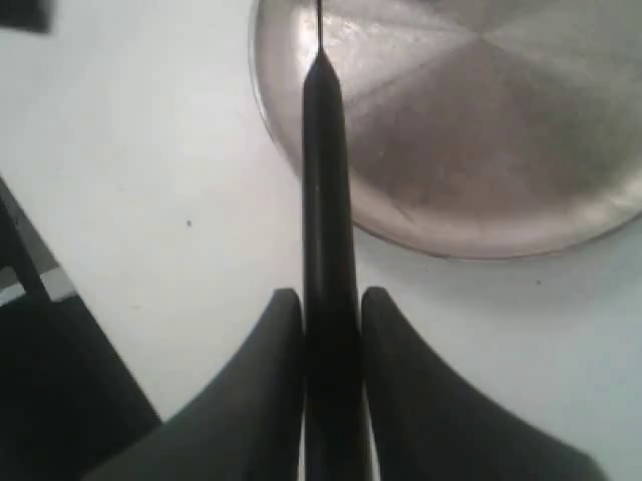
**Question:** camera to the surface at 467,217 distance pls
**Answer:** about 10.7 inches

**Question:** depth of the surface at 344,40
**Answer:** about 11.5 inches

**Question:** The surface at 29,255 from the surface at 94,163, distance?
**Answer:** about 2.6 inches

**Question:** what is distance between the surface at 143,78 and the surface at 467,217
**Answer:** about 8.4 inches

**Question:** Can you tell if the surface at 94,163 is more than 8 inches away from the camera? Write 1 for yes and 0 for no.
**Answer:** 1

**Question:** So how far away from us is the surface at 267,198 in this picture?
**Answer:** about 11.4 inches

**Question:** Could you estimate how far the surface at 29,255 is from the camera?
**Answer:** about 11.5 inches

